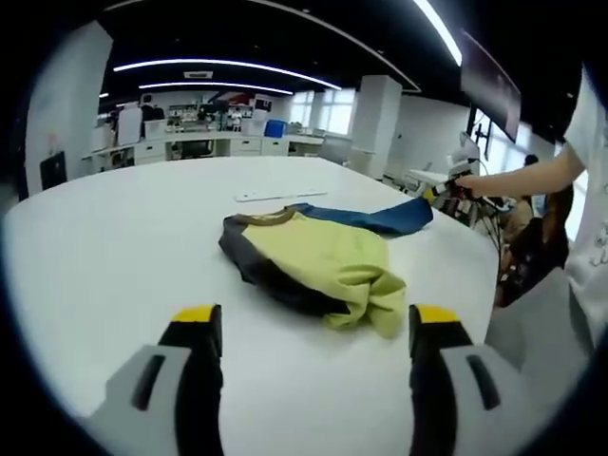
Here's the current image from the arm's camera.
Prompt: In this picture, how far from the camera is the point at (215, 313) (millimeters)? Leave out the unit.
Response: 90

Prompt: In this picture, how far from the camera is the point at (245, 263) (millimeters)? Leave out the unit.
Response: 242

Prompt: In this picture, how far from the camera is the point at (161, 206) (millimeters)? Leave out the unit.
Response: 391

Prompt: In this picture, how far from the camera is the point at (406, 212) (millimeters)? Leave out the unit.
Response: 547

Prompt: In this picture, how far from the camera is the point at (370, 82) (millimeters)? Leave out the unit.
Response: 3741

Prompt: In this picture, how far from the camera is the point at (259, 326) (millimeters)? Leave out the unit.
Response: 202

